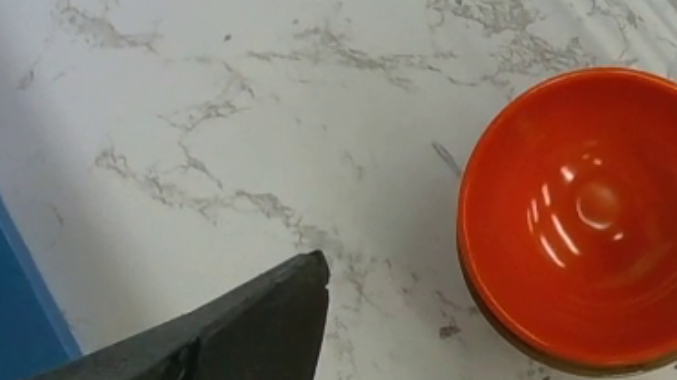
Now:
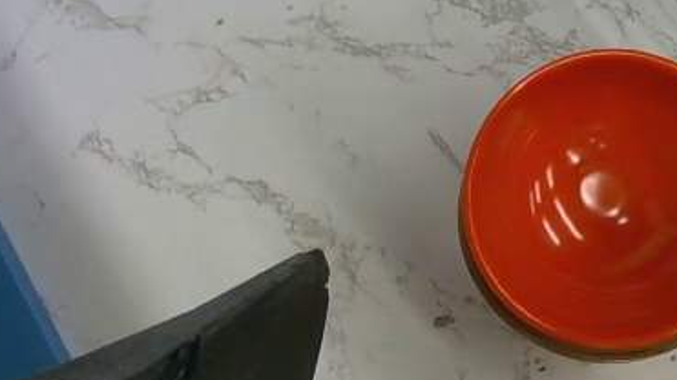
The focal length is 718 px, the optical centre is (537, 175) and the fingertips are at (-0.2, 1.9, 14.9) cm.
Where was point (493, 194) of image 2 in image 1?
[489, 208]
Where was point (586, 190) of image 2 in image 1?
[582, 206]
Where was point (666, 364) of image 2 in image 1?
[670, 373]
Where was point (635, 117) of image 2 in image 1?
[630, 133]
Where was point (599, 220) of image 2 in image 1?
[595, 235]
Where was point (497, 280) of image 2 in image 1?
[491, 294]
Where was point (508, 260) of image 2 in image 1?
[503, 274]
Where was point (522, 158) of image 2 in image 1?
[519, 173]
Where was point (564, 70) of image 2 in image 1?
[559, 87]
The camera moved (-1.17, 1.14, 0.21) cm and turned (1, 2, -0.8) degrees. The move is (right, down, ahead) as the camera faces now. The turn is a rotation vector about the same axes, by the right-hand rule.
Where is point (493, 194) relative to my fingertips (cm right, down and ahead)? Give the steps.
In image 1: (489, 208)
Lens distortion: small
With the camera's turn undone = (489, 208) rotated by (-1, -2, 0.8) degrees = (463, 220)
Shift in x = 463 - 493 = -30 px
Pixels from centre = 463 - 537 = -74 px
Depth = (focal length * move right - pixels from centre * move ahead) / shift = (718 * (-1.17) - (-74) * 0.21) / (-30) = (-840.06 - (-15.54)) / (-30) = -824.52 / (-30) = 27.5 cm
Right of the camera = (x - centre x) * depth / focal length = (493 - 537) * 27.5 / 718 = -1.7 cm
Down from the camera = (y - centre y) * depth / focal length = (194 - 175) * 27.5 / 718 = 0.7 cm
Offset = (right, down, depth) - fingertips = (-1.7, 0.7, 27.5) - (-0.2, 1.9, 14.9) = (-1.5, -1.2, 12.6) cm
Between the fingers? no
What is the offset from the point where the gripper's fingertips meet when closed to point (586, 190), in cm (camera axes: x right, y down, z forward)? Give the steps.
In image 1: (582, 206)
Lens distortion: small
With the camera's turn undone = (582, 206) rotated by (-1, -2, 0.8) degrees = (556, 219)
Shift in x = 556 - 586 = -30 px
Pixels from centre = 556 - 537 = 19 px
Depth = (focal length * move right - pixels from centre * move ahead) / shift = (718 * (-1.17) - 19 * 0.21) / (-30) = (-840.06 - 3.99) / (-30) = -844.05 / (-30) = 28.1 cm
Right of the camera = (x - centre x) * depth / focal length = (586 - 537) * 28.1 / 718 = 1.9 cm
Down from the camera = (y - centre y) * depth / focal length = (190 - 175) * 28.1 / 718 = 0.6 cm
Offset = (right, down, depth) - fingertips = (1.9, 0.6, 28.1) - (-0.2, 1.9, 14.9) = (2.1, -1.3, 13.2) cm
Between the fingers? no
